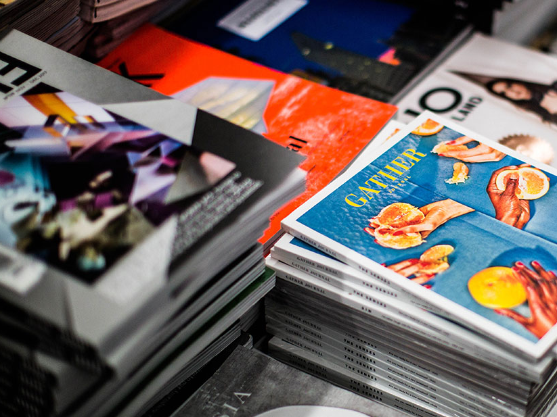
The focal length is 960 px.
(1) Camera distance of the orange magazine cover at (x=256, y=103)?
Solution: Approximately 992 mm.
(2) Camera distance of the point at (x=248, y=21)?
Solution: Approximately 1169 mm.
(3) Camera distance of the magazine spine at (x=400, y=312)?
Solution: Approximately 779 mm.
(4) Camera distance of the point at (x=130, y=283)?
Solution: Approximately 655 mm.
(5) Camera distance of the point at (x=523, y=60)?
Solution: Approximately 1150 mm.
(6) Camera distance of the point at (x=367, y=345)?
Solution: Approximately 835 mm.
